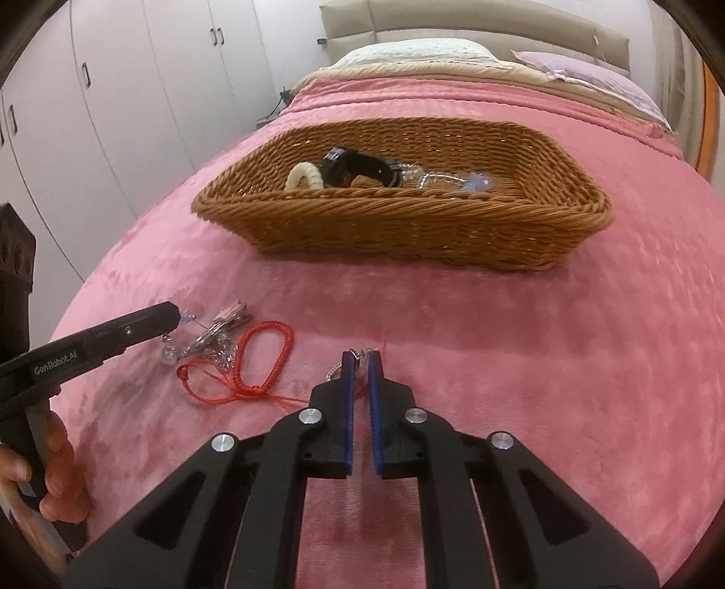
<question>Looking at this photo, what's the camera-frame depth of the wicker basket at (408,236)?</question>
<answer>Somewhere near 6.4 inches.</answer>
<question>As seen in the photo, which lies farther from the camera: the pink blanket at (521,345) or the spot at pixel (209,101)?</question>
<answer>The spot at pixel (209,101) lies farther out.</answer>
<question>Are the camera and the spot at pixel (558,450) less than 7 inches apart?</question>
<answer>Yep.</answer>
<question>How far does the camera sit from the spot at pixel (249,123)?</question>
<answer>Looks like 55.1 inches.</answer>
